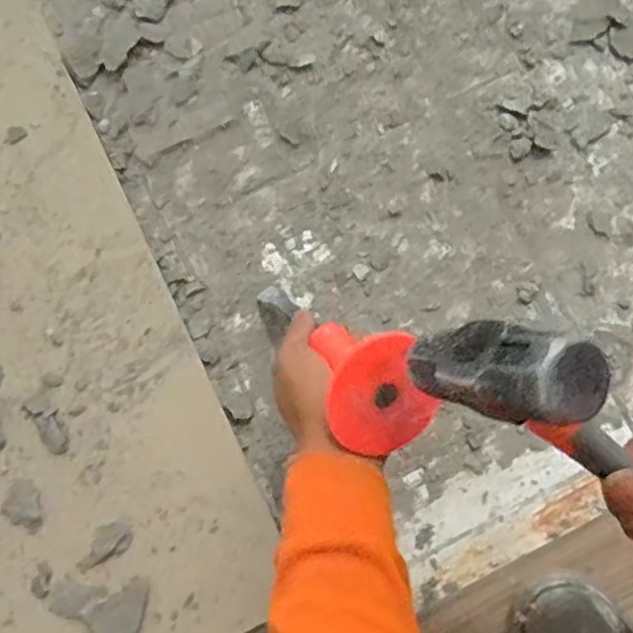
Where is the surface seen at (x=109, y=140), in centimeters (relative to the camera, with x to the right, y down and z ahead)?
(-20.0, -17.1, 61.1)

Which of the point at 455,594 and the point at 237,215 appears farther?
the point at 237,215

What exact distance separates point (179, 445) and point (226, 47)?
1.283ft

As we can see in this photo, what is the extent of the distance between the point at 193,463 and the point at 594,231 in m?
0.426

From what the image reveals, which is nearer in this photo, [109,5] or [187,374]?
[187,374]

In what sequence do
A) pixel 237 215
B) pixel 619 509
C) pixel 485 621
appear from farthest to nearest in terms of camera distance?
pixel 237 215 → pixel 485 621 → pixel 619 509

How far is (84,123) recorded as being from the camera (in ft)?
2.006

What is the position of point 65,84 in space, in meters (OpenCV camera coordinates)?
(-0.245, -0.226, 0.617)

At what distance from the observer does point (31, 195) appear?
594 mm

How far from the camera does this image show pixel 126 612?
0.521m

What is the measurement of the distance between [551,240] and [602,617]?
324 mm

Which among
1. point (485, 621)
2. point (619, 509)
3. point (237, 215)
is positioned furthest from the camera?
point (237, 215)

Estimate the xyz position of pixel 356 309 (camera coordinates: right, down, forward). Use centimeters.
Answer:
(3.7, -0.7, 58.7)

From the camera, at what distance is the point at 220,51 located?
628 millimetres

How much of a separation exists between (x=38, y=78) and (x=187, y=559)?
473mm

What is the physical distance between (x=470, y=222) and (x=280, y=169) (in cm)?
19.1

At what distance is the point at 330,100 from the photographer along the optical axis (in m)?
0.626

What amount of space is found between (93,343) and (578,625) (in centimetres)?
46.5

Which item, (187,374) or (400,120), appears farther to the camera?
(400,120)

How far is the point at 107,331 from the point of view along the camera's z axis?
568mm

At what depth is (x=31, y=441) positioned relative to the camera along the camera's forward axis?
1.805 feet

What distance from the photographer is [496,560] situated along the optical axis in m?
0.554

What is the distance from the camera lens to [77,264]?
0.581 m
